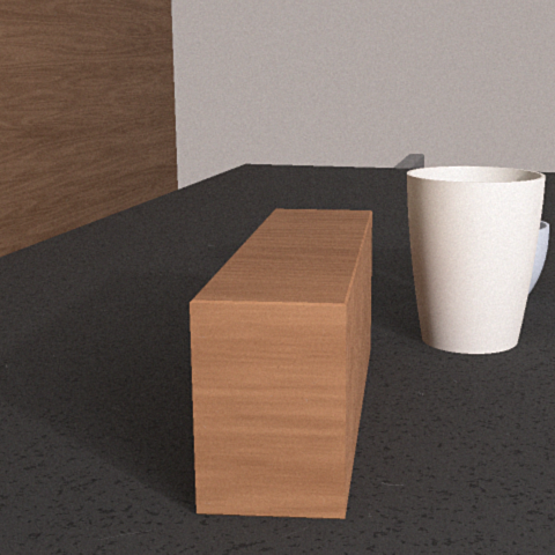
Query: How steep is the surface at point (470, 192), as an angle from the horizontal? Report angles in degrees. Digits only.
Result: 88
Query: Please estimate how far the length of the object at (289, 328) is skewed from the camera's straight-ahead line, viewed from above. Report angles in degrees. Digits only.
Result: 8
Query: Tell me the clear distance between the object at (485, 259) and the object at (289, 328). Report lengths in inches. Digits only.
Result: 1
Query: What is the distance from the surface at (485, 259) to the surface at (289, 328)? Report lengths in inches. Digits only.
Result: 8
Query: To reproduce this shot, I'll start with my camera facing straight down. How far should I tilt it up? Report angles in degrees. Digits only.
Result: 77
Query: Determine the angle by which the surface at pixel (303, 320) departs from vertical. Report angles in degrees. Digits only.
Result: 0
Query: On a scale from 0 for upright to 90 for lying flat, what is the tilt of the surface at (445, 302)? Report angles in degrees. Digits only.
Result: 8
